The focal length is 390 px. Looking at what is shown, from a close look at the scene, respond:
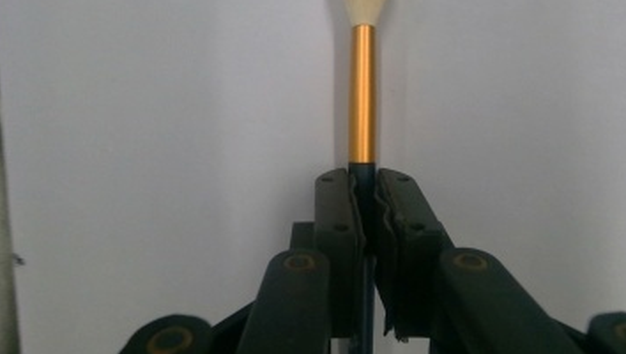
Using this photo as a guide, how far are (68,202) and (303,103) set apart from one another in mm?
76

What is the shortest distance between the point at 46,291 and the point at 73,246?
0.016 m

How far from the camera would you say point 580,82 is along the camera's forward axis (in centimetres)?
11.0

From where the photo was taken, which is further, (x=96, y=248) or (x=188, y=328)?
(x=96, y=248)

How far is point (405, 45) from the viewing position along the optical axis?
11.1 cm

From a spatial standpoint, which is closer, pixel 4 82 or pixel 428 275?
pixel 428 275

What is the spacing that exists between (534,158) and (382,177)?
55 millimetres

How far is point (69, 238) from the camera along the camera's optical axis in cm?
11.8

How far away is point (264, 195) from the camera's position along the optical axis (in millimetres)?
115

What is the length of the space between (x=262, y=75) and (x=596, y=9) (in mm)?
100

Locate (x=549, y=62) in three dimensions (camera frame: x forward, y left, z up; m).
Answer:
(0.110, -0.070, 0.034)

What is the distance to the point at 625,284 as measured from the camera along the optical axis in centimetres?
11.4

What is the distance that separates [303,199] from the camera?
115 millimetres

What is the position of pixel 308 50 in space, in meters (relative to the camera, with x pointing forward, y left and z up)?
(0.112, 0.001, 0.037)

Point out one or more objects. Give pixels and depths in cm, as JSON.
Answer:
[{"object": "small brush", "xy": [361, 71], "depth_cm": 9.3}]

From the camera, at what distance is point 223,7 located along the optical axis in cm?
11.2

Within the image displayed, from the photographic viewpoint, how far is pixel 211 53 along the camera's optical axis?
0.113 m
